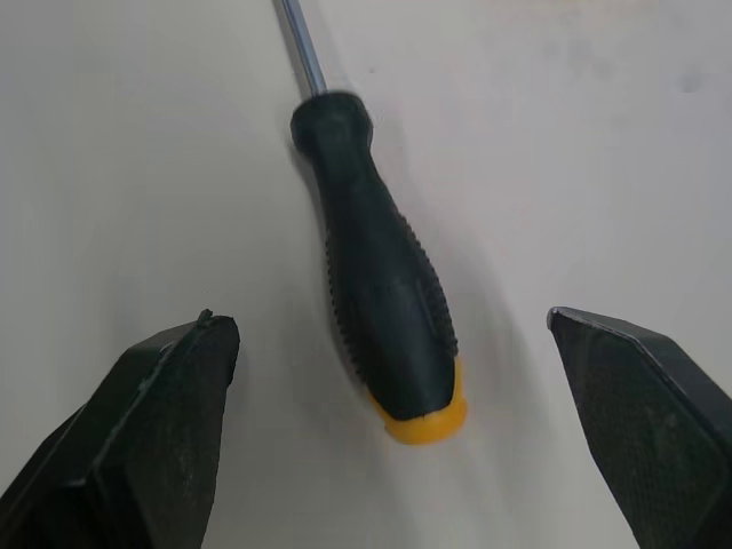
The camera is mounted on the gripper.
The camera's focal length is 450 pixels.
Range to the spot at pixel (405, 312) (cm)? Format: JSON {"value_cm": 9.4}
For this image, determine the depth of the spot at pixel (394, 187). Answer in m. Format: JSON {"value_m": 0.120}
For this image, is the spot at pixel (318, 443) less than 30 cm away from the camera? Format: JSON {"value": true}
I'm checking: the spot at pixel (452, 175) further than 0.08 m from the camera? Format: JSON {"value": true}
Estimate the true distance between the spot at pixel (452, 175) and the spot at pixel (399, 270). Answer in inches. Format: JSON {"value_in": 1.6}
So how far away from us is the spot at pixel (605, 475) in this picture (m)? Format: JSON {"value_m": 0.079}
